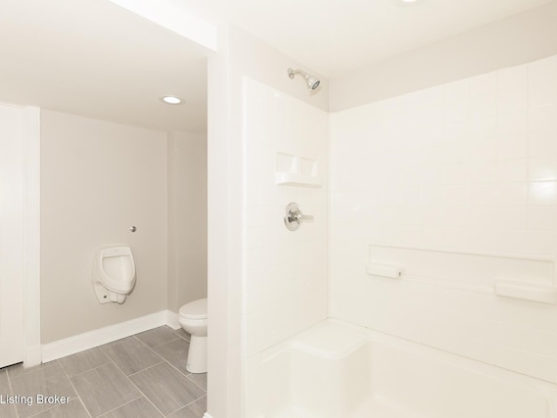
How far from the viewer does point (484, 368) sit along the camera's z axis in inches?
61.2

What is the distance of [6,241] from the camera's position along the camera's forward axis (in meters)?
2.33

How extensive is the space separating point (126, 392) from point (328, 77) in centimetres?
266

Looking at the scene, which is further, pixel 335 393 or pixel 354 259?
pixel 354 259

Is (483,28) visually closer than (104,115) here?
Yes

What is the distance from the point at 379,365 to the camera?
6.14 ft

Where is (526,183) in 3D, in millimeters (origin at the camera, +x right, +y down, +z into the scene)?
(1206, -123, 1457)

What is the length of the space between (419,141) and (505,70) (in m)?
0.50

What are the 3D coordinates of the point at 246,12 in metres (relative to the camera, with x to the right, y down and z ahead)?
(-0.16, -0.96, 1.43)

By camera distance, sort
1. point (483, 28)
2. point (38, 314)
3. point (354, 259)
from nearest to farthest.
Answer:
point (483, 28), point (354, 259), point (38, 314)

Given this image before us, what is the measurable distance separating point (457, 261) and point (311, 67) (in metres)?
1.51

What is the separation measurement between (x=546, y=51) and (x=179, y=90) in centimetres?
211

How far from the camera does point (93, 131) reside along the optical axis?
276 cm

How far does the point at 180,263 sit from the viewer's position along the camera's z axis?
3.20 meters

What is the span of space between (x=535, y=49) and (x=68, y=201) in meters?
3.42

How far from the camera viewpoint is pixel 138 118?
2.78 m

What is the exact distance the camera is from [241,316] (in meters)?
1.57

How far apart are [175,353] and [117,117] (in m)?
2.22

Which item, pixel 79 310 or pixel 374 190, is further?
pixel 79 310

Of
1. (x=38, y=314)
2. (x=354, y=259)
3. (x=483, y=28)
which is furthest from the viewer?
(x=38, y=314)

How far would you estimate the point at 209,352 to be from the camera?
161cm

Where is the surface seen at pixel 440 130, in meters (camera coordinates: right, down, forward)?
(0.93, -0.45, 1.70)

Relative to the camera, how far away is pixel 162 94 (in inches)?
87.0
